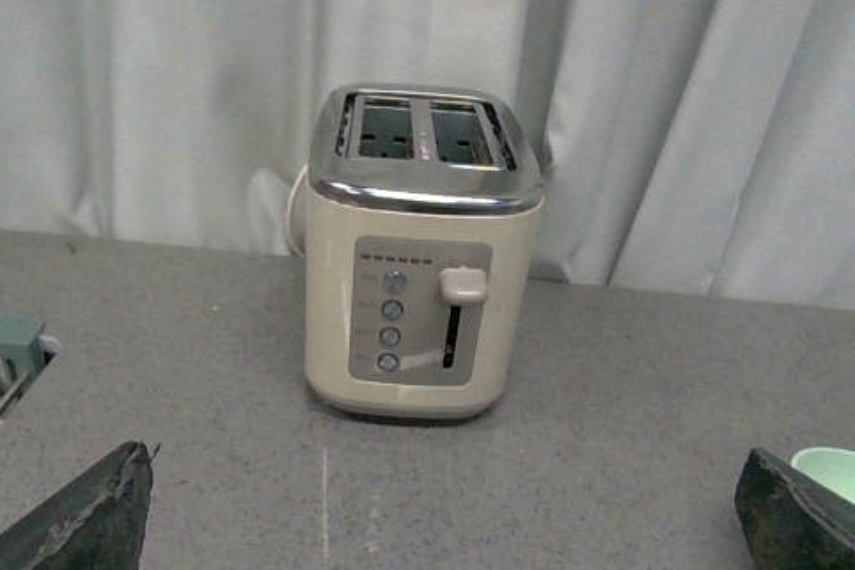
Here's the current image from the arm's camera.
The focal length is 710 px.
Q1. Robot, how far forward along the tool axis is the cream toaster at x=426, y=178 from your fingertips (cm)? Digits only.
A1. 34.7

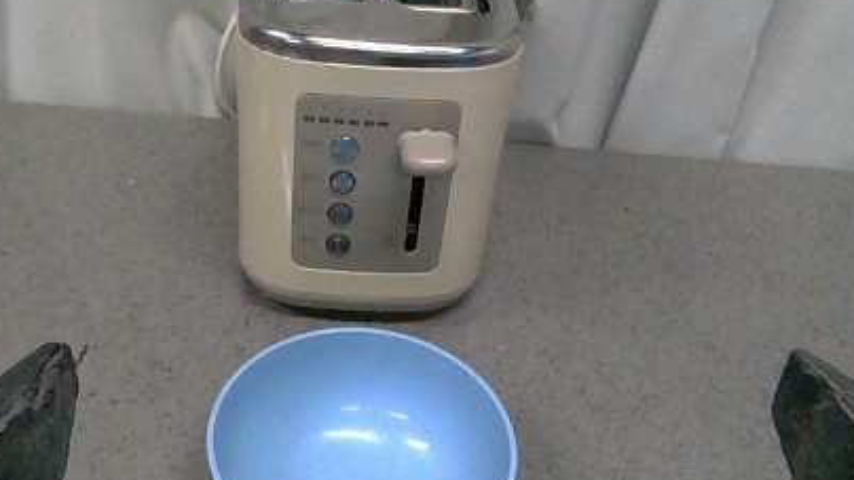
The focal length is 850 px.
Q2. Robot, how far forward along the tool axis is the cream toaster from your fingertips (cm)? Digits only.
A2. 32.3

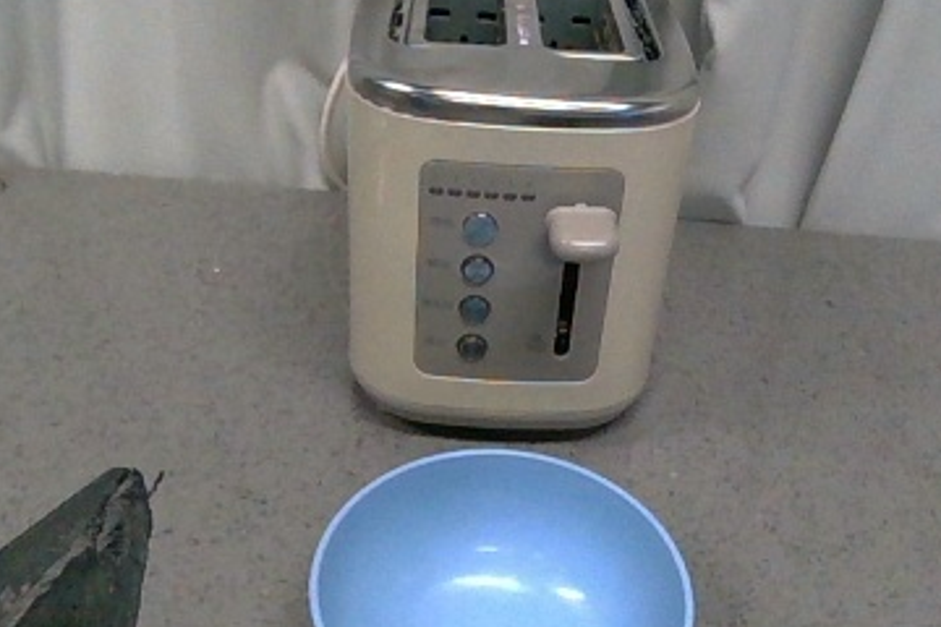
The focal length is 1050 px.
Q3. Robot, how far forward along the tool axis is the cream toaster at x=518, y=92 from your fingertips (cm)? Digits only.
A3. 32.8

